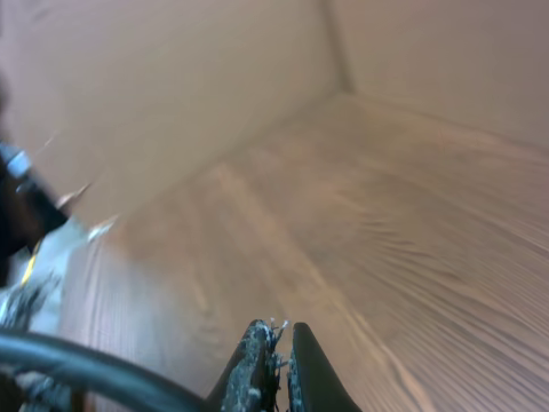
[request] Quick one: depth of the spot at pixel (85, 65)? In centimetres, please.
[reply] 77.7 cm
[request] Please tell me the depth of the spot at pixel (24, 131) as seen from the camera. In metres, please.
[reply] 0.778 m
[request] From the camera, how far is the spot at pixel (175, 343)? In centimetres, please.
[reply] 52.3 cm
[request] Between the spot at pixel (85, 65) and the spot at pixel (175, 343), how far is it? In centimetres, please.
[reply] 60.1 cm
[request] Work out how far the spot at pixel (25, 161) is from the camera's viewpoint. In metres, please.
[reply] 0.802 m
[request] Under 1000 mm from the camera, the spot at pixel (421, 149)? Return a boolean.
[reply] True
